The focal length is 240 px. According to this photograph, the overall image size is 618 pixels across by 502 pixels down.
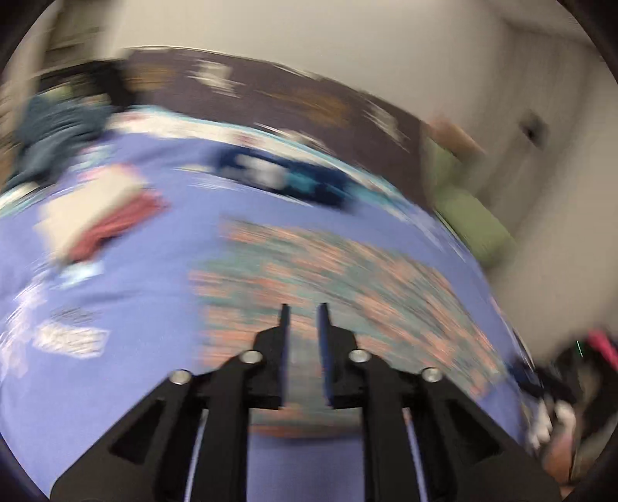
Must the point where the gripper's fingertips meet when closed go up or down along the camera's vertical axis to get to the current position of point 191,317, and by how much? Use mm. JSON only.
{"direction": "down", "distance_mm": 31}

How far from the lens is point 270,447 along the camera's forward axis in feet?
0.453

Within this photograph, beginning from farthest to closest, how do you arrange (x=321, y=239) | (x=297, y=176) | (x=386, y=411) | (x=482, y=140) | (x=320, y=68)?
(x=482, y=140) → (x=320, y=68) → (x=297, y=176) → (x=321, y=239) → (x=386, y=411)

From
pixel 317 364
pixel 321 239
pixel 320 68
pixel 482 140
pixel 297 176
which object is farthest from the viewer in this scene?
pixel 482 140

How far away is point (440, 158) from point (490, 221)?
0.536 m

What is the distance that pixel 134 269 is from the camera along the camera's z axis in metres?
0.236

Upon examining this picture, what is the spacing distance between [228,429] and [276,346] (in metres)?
0.041

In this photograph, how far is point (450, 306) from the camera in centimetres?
38.1

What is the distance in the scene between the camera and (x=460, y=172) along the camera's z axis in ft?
4.596

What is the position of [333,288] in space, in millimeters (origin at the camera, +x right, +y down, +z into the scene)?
(36, 49, 308)

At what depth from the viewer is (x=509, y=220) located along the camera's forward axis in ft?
3.419

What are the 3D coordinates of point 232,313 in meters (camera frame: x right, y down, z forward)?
(-0.074, 0.063, 0.227)

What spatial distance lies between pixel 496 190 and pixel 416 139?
652 mm

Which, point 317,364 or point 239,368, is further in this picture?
point 317,364

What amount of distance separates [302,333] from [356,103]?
1291 mm

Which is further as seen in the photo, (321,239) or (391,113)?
(391,113)

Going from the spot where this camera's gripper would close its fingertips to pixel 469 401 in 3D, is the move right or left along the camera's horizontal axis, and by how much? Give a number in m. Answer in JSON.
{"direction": "right", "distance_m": 0.048}

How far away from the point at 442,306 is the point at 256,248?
337 mm

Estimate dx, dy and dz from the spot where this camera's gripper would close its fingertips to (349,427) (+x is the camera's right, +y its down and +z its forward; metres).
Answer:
(0.040, 0.126, 0.041)

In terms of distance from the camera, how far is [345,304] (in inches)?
11.52

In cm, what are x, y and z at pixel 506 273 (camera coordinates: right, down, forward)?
(118.0, 13.0, 102.6)

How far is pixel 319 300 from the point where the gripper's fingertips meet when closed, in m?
0.154

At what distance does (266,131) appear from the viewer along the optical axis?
0.897m

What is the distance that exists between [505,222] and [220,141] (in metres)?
1.574

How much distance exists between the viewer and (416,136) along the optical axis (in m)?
1.230

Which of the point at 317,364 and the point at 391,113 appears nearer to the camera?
the point at 317,364

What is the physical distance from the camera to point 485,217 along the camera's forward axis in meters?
1.083
